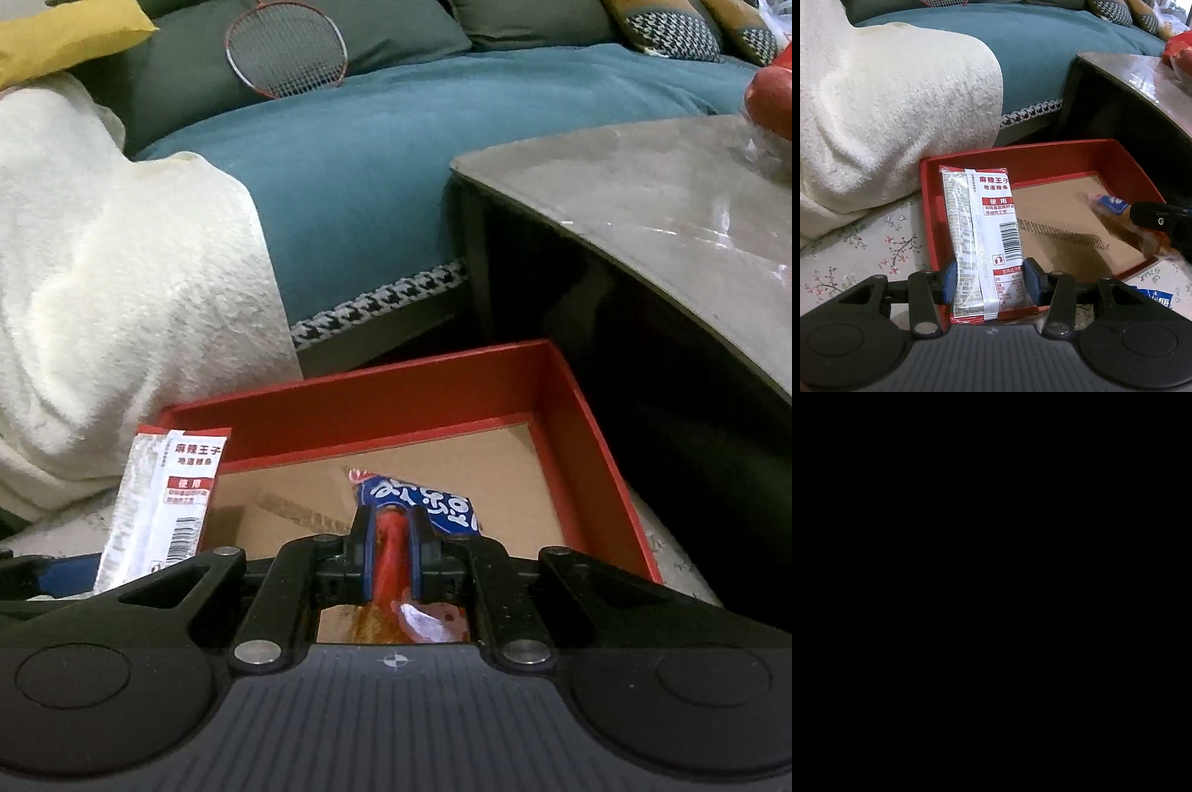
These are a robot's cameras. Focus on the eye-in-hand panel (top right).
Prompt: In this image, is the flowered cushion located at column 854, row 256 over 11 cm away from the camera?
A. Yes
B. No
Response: A

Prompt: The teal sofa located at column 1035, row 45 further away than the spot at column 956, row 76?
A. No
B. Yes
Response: B

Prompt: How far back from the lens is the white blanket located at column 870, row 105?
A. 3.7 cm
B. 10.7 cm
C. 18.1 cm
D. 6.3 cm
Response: C

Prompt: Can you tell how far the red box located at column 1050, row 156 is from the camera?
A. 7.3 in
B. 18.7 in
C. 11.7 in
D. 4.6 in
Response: C

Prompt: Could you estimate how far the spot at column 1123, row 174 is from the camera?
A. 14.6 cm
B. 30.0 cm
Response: B

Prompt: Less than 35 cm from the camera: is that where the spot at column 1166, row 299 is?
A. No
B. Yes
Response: B

